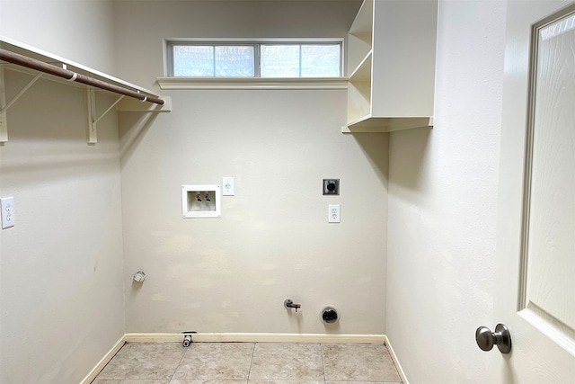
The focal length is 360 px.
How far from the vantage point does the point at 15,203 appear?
1.47 meters

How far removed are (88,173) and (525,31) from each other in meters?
2.06

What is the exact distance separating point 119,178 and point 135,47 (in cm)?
86

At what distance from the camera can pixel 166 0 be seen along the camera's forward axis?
90.3 inches

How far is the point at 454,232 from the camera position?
4.52 feet

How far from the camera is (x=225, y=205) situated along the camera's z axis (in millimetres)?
2422

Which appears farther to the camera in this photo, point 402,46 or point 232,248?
point 232,248

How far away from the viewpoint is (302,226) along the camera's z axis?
8.00 feet

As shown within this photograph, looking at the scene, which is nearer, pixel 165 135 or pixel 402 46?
pixel 402 46

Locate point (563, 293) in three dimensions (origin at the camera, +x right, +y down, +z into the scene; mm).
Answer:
(505, 186, 652)

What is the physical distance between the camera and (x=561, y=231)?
2.14 ft

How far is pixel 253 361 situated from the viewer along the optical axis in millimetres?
2283

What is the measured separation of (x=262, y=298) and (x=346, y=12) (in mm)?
1989

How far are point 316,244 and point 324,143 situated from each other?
0.69m

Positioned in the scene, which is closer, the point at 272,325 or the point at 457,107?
the point at 457,107

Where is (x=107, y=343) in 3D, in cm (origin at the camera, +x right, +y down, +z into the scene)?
(-115, 97, 228)

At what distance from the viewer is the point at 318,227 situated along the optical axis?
8.00 feet

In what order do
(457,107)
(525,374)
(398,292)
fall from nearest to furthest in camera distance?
1. (525,374)
2. (457,107)
3. (398,292)

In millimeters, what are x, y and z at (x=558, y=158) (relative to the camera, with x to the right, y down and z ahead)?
(498, -61, 656)

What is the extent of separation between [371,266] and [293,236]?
58 centimetres

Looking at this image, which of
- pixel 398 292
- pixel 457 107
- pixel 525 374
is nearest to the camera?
pixel 525 374

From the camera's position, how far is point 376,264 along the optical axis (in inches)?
96.6

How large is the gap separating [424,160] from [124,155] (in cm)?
187
